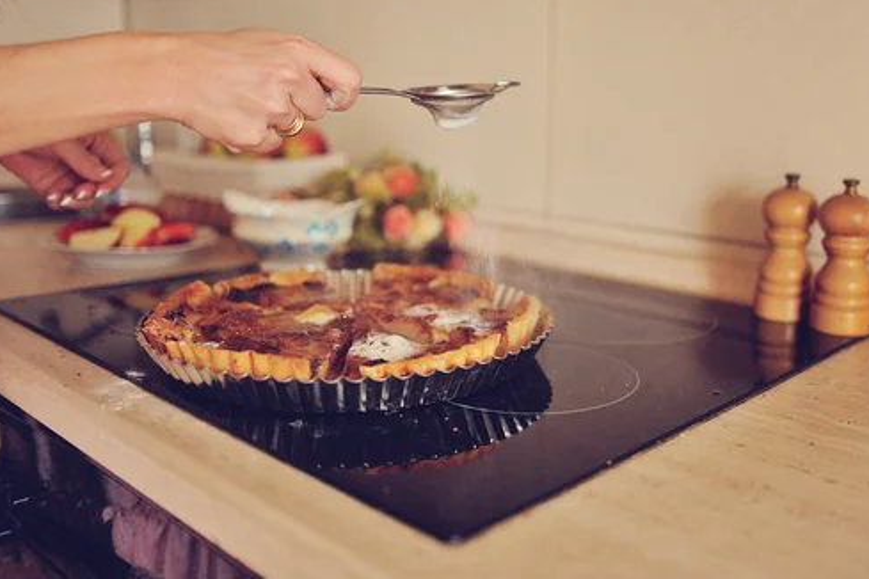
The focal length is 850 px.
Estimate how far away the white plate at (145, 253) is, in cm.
122.7
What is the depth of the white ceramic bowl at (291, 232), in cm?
126.4
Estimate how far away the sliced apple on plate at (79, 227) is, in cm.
126.4
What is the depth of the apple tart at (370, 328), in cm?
75.2
